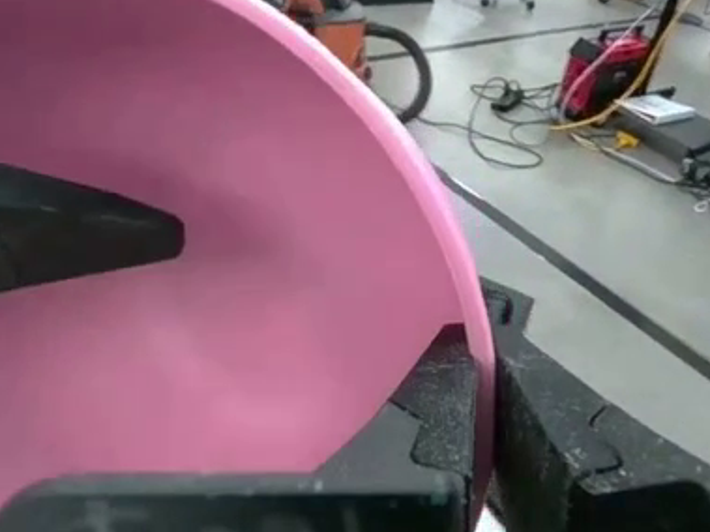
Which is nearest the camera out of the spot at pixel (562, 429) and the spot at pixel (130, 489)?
spot at pixel (130, 489)
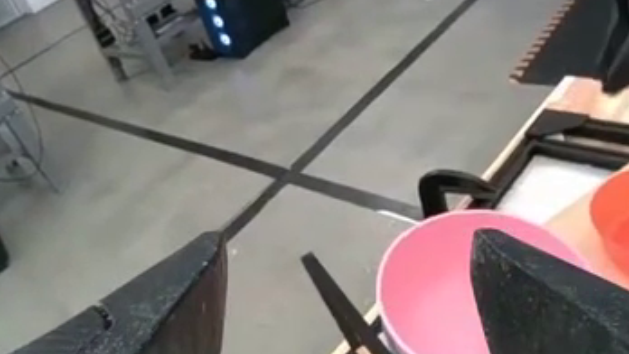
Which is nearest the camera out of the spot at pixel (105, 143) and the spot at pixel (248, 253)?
spot at pixel (248, 253)
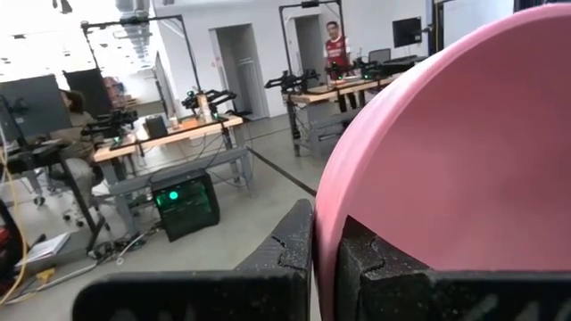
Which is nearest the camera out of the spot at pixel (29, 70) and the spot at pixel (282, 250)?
spot at pixel (282, 250)
